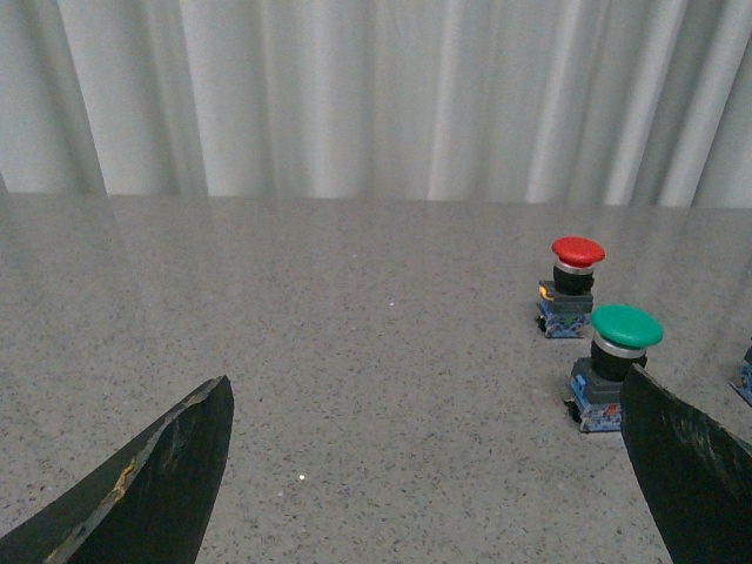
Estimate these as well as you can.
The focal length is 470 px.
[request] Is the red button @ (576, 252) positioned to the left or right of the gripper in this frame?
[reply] right
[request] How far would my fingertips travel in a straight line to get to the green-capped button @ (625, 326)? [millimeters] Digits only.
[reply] 209
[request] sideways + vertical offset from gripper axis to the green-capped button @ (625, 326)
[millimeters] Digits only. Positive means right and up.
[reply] [133, -80]
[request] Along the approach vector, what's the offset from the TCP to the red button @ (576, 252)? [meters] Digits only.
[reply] 0.237
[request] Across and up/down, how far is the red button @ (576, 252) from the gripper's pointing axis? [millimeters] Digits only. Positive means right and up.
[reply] [141, -81]
